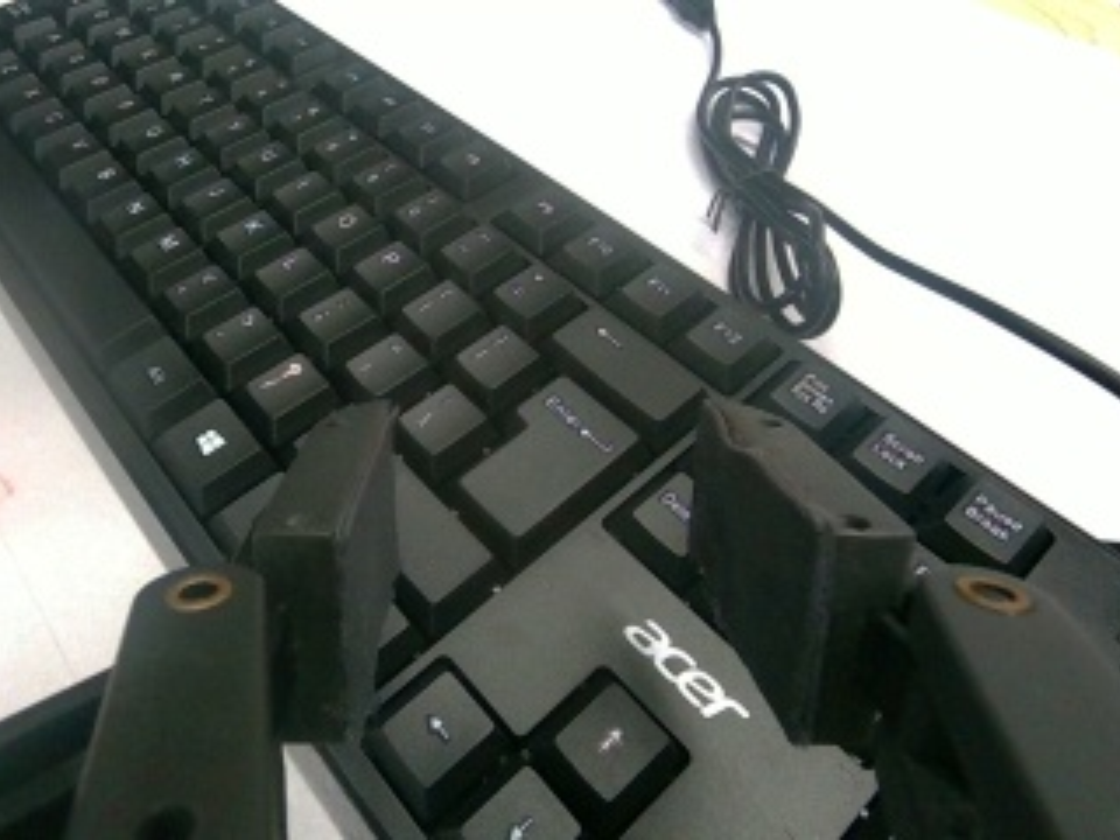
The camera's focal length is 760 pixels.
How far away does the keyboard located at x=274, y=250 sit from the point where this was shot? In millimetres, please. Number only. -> 185
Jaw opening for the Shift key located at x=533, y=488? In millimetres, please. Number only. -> 19
